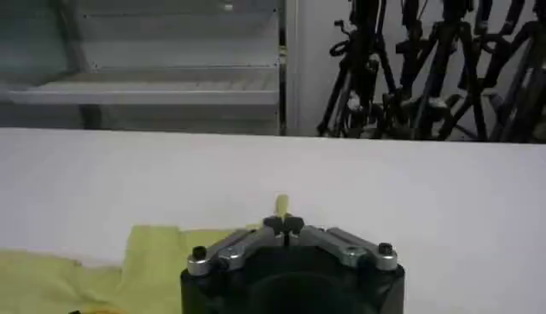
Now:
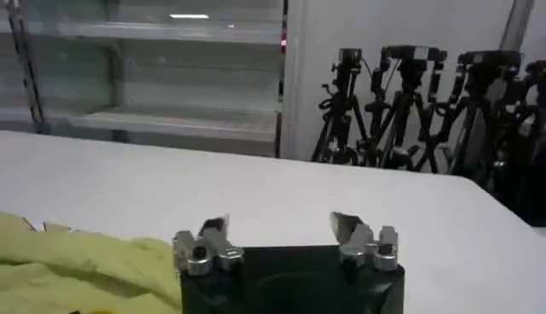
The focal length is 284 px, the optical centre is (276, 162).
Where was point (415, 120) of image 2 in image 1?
[457, 61]
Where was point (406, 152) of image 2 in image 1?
[444, 104]
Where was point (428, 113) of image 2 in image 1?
[476, 50]
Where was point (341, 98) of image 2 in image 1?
[364, 38]
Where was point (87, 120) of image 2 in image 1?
[35, 95]
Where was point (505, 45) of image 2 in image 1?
out of view
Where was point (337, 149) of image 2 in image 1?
[360, 108]
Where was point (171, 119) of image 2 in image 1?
[143, 84]
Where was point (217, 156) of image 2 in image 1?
[195, 140]
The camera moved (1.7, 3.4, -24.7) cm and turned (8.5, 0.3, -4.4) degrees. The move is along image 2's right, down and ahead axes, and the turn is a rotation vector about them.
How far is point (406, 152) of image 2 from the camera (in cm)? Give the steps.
Same point in image 1: (444, 104)
Lens distortion: small
With the camera's turn undone = (444, 104) rotated by (-8.5, -0.3, 4.4) degrees = (442, 160)
Disparity in x = 442 - 406 = 36 px
Pixels from centre = 442 - 276 = 166 px
Depth = (focal length × move right - pixels from centre × move ahead) / disparity = (284 × 1.7 - 166 × (-24.7)) / 36 = (482.8 - (-4100.2)) / 36 = 4583 / 36 = 127.3 cm
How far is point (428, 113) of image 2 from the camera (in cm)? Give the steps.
Same point in image 1: (476, 50)
Lens distortion: small
With the camera's turn undone = (476, 50) rotated by (-8.5, -0.3, 4.4) degrees = (472, 111)
Disparity in x = 472 - 428 = 44 px
Pixels from centre = 472 - 276 = 196 px
Depth = (focal length × move right - pixels from centre × move ahead) / disparity = (284 × 1.7 - 196 × (-24.7)) / 44 = (482.8 - (-4841.2)) / 44 = 5324 / 44 = 121.0 cm
